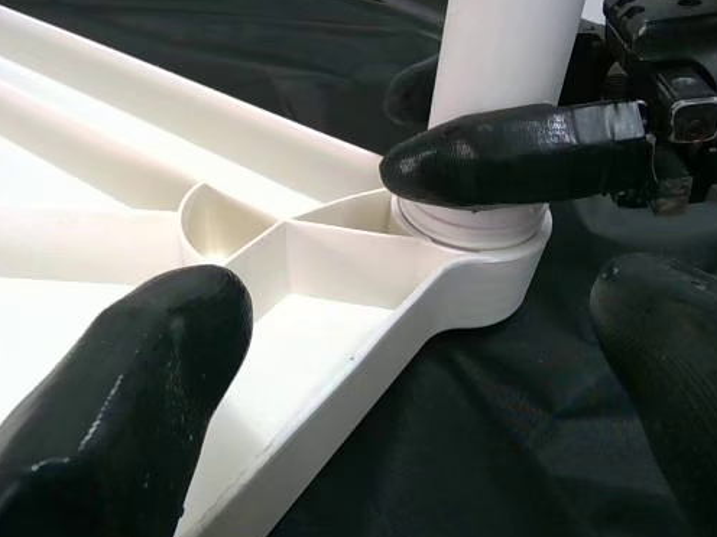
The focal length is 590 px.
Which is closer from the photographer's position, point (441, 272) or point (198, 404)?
point (198, 404)

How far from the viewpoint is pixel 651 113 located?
0.464ft

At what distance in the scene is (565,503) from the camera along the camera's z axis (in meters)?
0.139

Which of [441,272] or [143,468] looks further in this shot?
[441,272]

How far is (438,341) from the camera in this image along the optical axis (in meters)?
0.183

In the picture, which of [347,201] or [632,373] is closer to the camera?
[632,373]

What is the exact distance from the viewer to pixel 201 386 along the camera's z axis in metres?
0.080

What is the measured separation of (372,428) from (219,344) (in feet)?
0.265

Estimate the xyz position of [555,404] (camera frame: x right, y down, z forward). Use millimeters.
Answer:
(55, 38, 163)

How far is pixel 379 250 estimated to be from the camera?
0.543 ft

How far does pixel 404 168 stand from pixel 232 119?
0.084 meters

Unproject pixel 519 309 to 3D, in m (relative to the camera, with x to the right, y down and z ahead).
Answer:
(0.053, 0.014, 0.193)

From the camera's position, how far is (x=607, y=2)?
15.9 cm

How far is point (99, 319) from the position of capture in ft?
0.244

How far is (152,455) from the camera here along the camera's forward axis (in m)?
0.066

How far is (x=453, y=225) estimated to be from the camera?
6.43 inches

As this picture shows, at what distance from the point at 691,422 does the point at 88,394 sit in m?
0.069

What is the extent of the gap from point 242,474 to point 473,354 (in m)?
0.081

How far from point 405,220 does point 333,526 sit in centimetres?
8.3

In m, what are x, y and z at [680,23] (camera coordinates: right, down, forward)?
(0.079, -0.060, 0.142)

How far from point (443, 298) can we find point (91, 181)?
0.470 ft
